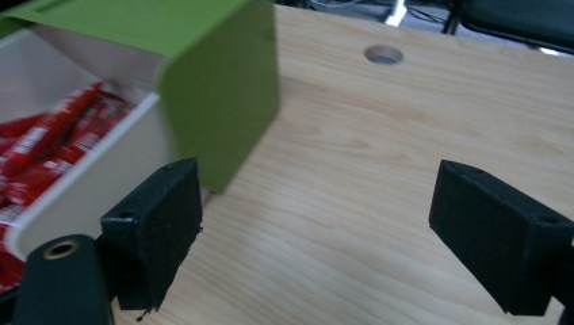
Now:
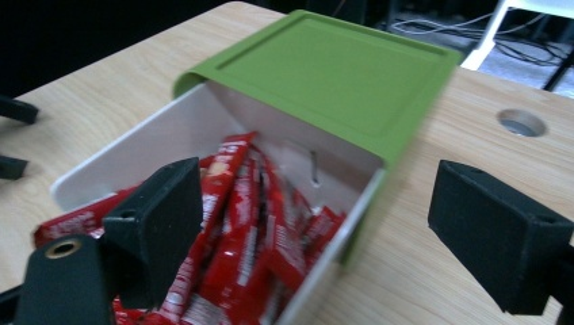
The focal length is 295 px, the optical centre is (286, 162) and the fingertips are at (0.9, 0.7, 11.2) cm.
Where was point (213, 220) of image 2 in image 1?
[39, 147]
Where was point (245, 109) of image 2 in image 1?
[93, 56]
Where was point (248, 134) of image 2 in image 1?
[99, 82]
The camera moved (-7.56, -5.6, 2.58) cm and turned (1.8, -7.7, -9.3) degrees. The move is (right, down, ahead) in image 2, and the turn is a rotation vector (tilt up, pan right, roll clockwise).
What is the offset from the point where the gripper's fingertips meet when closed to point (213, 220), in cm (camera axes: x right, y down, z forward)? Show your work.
Match in image 1: (39, 147)
Lens distortion: small
Without the rotation = (39, 147) rotated by (-1.8, 7.7, 9.3) degrees = (105, 124)
Shift in x = 105 - 213 = -108 px
Pixels from centre = 105 - 286 = -181 px
Depth = (focal length × move right - pixels from centre × move ahead) / shift = (295 × (-7.56) - (-181) × 2.58) / (-108) = (-2230.2 - (-466.98)) / (-108) = -1763.22 / (-108) = 16.3 cm
Right of the camera = (x - centre x) × depth / focal length = (213 - 286) × 16.3 / 295 = -4.0 cm
Down from the camera = (y - centre y) × depth / focal length = (220 - 162) × 16.3 / 295 = 3.2 cm
Offset = (right, down, depth) - fingertips = (-4.0, 3.2, 16.3) - (0.9, 0.7, 11.2) = (-4.9, 2.5, 5.1) cm
Between the fingers? no
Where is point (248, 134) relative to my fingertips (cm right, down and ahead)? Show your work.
Match in image 1: (99, 82)
Lens distortion: small
Without the rotation = (99, 82) rotated by (-1.8, 7.7, 9.3) degrees = (165, 73)
Shift in x = 165 - 248 = -83 px
Pixels from centre = 165 - 286 = -121 px
Depth = (focal length × move right - pixels from centre × move ahead) / shift = (295 × (-7.56) - (-121) × 2.58) / (-83) = (-2230.2 - (-312.18)) / (-83) = -1918.02 / (-83) = 23.1 cm
Right of the camera = (x - centre x) × depth / focal length = (248 - 286) × 23.1 / 295 = -3.0 cm
Down from the camera = (y - centre y) × depth / focal length = (134 - 162) × 23.1 / 295 = -2.2 cm
Offset = (right, down, depth) - fingertips = (-3.0, -2.2, 23.1) - (0.9, 0.7, 11.2) = (-3.9, -2.9, 11.9) cm
Between the fingers? no
